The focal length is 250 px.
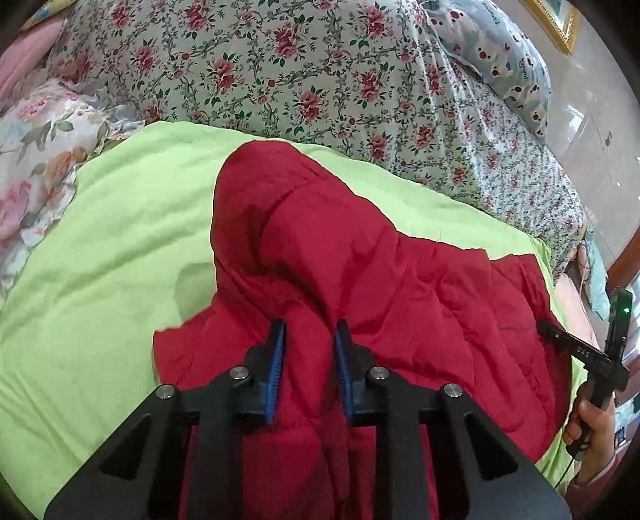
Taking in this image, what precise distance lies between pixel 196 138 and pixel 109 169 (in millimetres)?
137

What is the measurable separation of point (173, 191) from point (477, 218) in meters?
0.629

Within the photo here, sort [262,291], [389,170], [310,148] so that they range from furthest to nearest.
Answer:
1. [389,170]
2. [310,148]
3. [262,291]

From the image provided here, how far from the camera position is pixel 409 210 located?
1.368ft

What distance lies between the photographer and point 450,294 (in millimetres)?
167

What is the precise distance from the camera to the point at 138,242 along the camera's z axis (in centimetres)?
21.6

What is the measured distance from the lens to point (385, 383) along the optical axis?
7.0 cm

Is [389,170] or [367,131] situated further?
[389,170]

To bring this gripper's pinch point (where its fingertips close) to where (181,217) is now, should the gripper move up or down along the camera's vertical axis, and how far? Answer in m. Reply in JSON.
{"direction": "up", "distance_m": 0.085}

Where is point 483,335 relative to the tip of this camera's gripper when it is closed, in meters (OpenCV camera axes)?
(0.132, 0.021, 0.016)

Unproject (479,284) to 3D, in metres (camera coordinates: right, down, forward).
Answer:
(0.154, 0.021, 0.185)

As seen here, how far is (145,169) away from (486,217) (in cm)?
73.3

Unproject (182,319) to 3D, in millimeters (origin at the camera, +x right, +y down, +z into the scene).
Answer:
(-112, 52, 195)

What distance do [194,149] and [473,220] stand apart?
1.923 feet

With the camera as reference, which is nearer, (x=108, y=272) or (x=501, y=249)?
(x=108, y=272)

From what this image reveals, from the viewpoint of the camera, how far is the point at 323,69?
28.9cm

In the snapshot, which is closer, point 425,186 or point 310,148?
point 310,148

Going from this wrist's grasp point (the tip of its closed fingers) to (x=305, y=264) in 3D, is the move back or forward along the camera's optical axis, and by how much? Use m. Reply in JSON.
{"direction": "back", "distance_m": 0.026}

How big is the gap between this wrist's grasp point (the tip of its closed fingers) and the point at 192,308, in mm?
130

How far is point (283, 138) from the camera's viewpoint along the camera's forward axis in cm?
38.0

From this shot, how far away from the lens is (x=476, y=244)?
434 mm

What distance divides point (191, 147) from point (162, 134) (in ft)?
0.189

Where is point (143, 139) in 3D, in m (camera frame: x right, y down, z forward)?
(-0.239, -0.176, 0.267)

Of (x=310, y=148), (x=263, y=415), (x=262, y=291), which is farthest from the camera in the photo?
(x=310, y=148)

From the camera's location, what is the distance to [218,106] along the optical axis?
1.034ft

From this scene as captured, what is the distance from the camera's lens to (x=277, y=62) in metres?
0.273

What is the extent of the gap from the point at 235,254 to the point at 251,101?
0.314m
